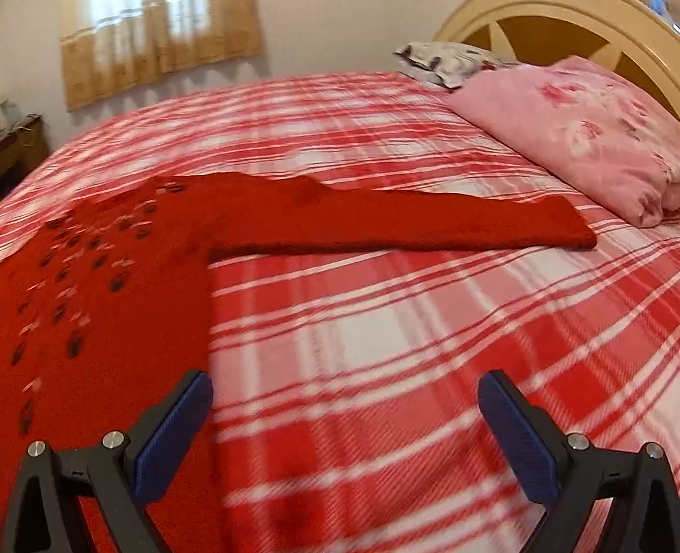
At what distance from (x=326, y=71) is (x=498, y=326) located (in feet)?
7.145

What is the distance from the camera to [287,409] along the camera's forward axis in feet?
0.543

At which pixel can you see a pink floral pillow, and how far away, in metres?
(580, 129), 0.355 metres

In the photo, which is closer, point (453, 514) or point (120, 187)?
point (453, 514)

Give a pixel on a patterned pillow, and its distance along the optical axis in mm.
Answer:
[445, 57], 816 mm

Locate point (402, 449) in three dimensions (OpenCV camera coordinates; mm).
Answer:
(32, 88, 142)

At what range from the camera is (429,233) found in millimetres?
274

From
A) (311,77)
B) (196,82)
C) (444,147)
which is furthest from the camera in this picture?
(196,82)

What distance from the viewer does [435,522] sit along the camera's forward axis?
0.362 feet

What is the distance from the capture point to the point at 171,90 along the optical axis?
1.648 m

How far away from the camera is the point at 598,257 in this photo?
23.2 centimetres

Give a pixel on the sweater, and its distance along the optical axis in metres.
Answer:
(97, 295), 0.241 metres

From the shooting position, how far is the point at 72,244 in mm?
313

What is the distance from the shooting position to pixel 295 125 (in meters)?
0.568

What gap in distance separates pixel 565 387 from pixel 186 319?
259mm

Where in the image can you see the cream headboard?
(575, 14)

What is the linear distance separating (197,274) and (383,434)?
0.195 m

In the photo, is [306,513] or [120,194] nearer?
[306,513]

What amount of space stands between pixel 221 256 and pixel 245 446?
17.5 cm

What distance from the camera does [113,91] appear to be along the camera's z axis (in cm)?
144.8

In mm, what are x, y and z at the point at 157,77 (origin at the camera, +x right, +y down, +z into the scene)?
(-1166, -1267, 1485)
